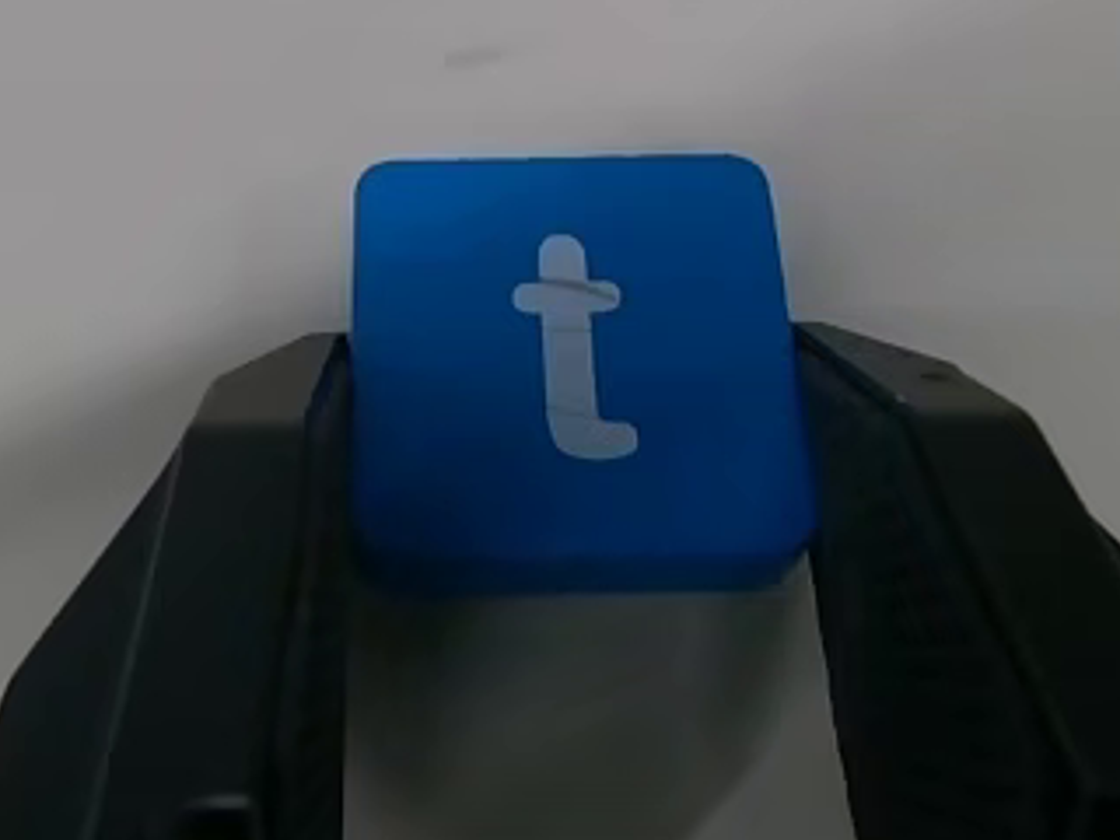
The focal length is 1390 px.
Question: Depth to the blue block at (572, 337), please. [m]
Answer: Depth: 0.095m.

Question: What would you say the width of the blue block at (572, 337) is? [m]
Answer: About 0.030m, judging by the image.

